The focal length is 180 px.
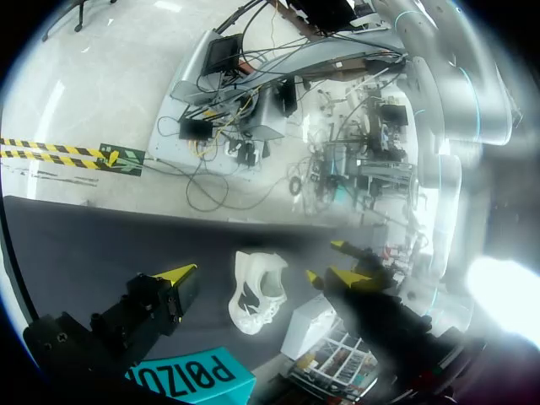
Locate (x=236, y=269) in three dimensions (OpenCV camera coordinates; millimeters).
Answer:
(-68, 161, 418)

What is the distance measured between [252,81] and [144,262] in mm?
940

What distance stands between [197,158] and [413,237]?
2087mm

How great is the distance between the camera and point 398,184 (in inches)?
75.52

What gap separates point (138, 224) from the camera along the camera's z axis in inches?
10.27

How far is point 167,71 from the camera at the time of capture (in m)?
0.778

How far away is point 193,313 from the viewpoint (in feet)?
1.141

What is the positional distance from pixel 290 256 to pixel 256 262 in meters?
0.238

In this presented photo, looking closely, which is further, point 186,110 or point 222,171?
point 222,171

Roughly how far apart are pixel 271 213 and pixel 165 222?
52.30 inches

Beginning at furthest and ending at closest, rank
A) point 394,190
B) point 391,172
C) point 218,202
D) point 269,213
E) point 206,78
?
point 394,190 > point 391,172 > point 269,213 > point 218,202 > point 206,78

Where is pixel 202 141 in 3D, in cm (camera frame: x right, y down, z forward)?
(-36.4, -37.2, 95.9)

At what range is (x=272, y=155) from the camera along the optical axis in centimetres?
153.5

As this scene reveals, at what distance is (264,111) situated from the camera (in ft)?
3.257

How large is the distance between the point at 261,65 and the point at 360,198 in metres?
2.770

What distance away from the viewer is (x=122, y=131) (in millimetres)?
700

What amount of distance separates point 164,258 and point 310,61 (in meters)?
0.871

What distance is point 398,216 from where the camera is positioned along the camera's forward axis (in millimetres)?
1945

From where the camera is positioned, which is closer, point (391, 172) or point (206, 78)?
point (206, 78)

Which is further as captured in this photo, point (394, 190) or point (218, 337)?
point (394, 190)

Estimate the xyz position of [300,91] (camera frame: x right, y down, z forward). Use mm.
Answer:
(424, -1299, 1721)

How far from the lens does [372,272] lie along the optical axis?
24.9 cm

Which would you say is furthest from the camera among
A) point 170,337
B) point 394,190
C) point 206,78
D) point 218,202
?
point 394,190
